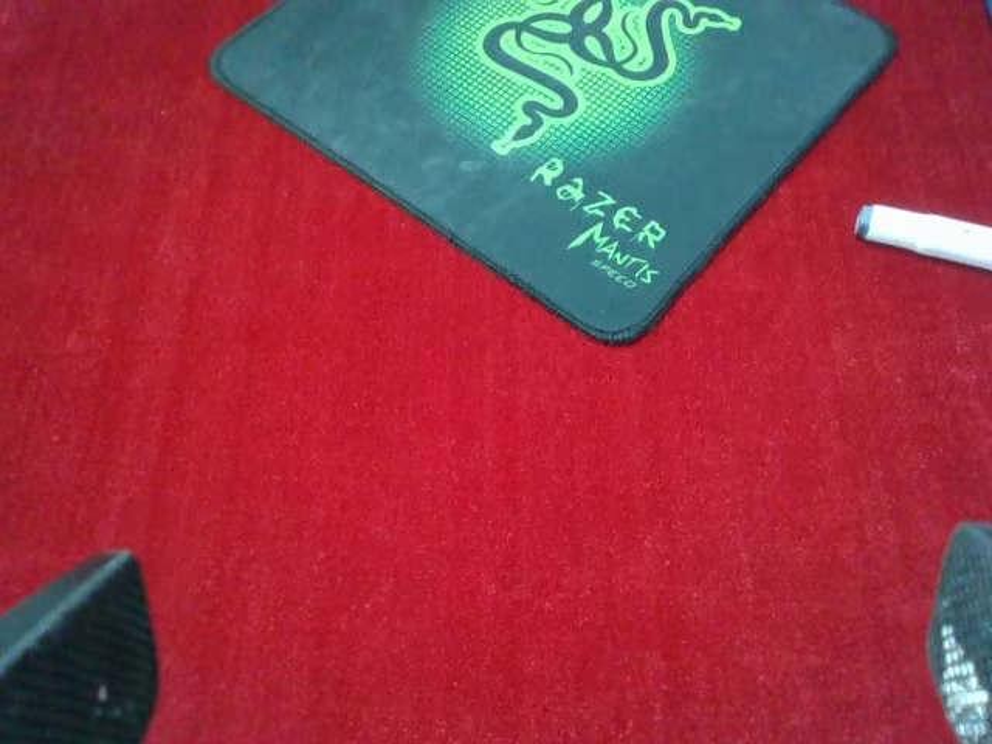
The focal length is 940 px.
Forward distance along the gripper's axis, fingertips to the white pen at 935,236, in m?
0.313
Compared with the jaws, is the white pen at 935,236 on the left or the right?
right
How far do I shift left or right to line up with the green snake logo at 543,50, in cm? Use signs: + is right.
1.9
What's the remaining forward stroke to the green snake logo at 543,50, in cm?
41.7
